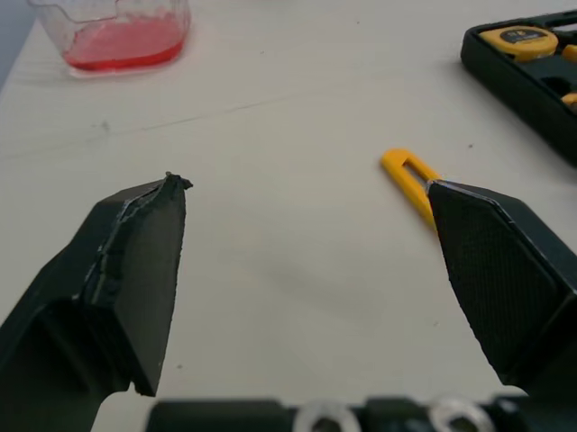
As seen in the photo, which lies farther from the camera: the surface at column 124, row 207 or the surface at column 445, row 85?
Answer: Of the surface at column 124, row 207 and the surface at column 445, row 85, the one sitting further away is the surface at column 445, row 85.
What's the depth to the surface at column 393, row 188?
Answer: The surface at column 393, row 188 is at a depth of 8.4 inches.
Distance of the surface at column 363, row 179 from the lens?
Answer: The surface at column 363, row 179 is at a depth of 8.6 inches.
Report the depth value at the surface at column 165, row 46.
Answer: The surface at column 165, row 46 sits 13.2 inches from the camera.
Estimate the distance between the camera and the surface at column 560, row 363.
Answer: The range from the camera to the surface at column 560, row 363 is 2.2 inches.
What distance is there between the surface at column 363, row 179 and the surface at column 483, row 296?
Answer: In the real scene, the surface at column 363, row 179 and the surface at column 483, row 296 are separated by 5.9 inches, point to point.
What distance is the surface at column 483, row 296 from the camera at?
Answer: From the viewpoint of this photo, the surface at column 483, row 296 is 2.9 inches away.
distance from the surface at column 445, row 85 to the surface at column 560, row 363?
Answer: Taking depth into account, the surface at column 445, row 85 and the surface at column 560, row 363 are 11.1 inches apart.
